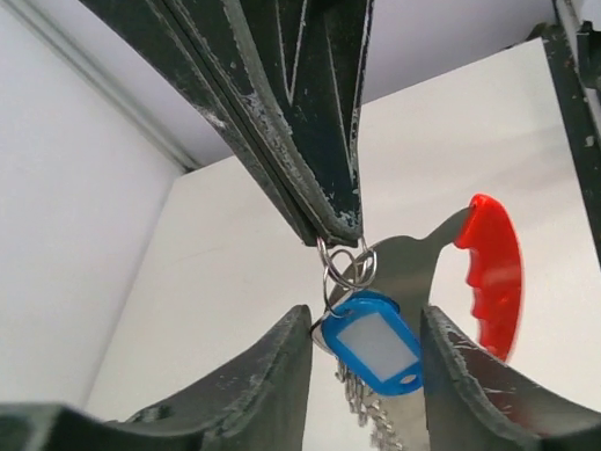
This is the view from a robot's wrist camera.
### The distance from the gripper fingertips to the blue key tag is what? [cm]
Approximately 1.1 centimetres.

